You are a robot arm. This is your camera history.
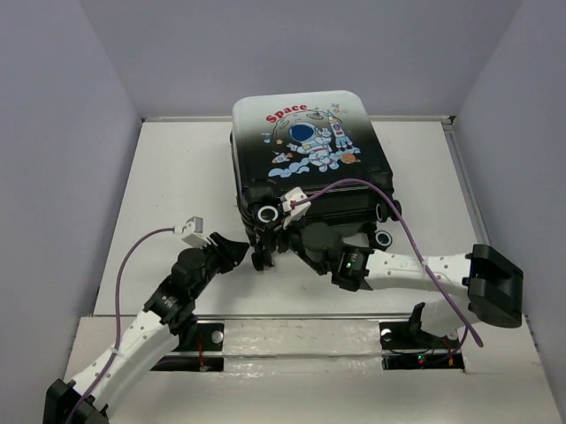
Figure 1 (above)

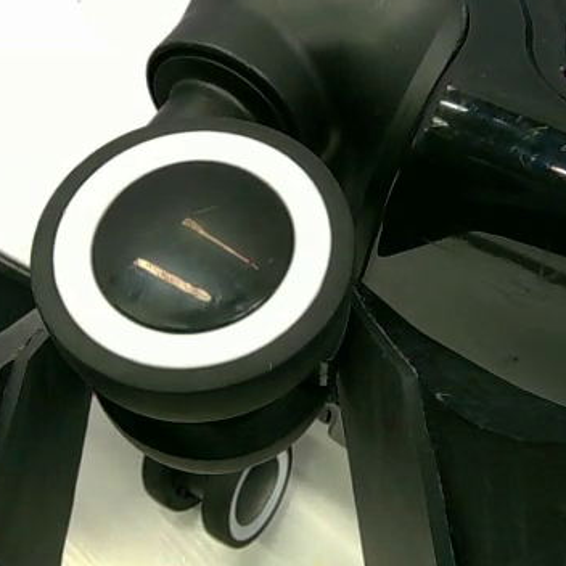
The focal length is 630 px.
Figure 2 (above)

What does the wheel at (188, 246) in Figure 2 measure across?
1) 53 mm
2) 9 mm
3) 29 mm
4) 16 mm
1)
